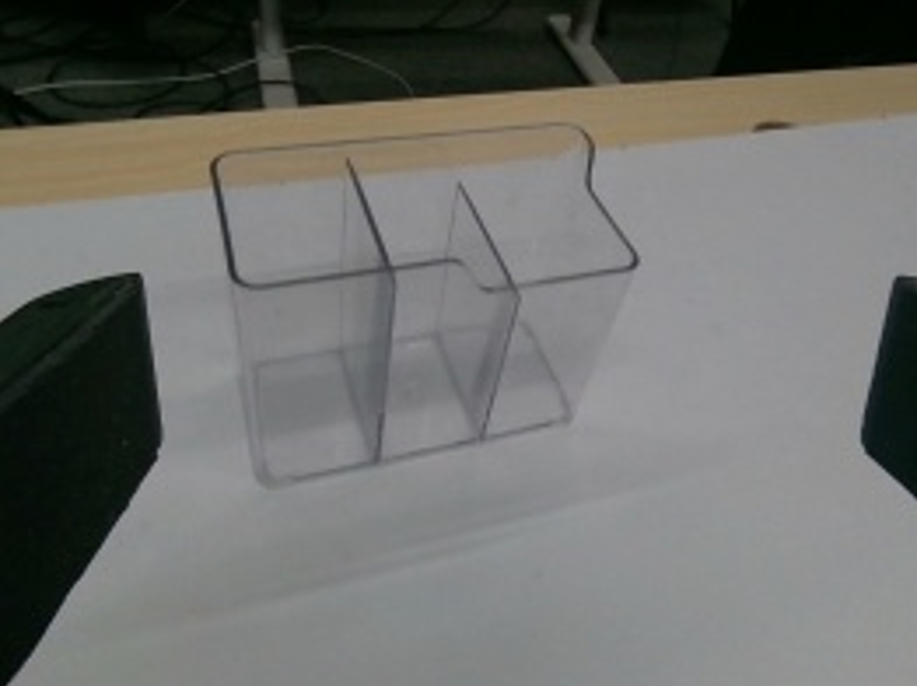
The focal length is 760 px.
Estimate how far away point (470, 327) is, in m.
0.237
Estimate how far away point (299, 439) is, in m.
0.263
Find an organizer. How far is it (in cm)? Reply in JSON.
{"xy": [449, 281], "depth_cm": 21.9}
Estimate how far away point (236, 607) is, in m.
0.238
